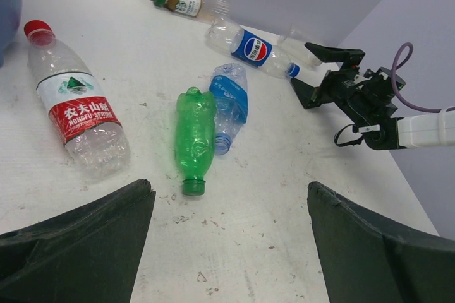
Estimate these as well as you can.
Suppose the robot is aiming for the green bottle at pixel (x=195, y=103) but is positioned above the red-labelled bottle at pixel (x=84, y=119) by mistake. To fix this, should it move left or right? Answer: right
If I flick the red cap at pixel (x=35, y=24) sideways toward whichever left-or-right border of the image is farthest, does it go left or right? Answer: right
Suppose a detector swapped the horizontal pixel positions of the red-labelled bottle at pixel (x=84, y=119) and the green bottle at pixel (x=195, y=103), with x growing rightward. Would the x-value it gives the green bottle at pixel (x=195, y=103) be too large or too small? Answer: too small
Suppose the image were accidentally flipped left-to-right. On which side of centre would the red cap at pixel (x=35, y=24) then be, left or right? Answer: right
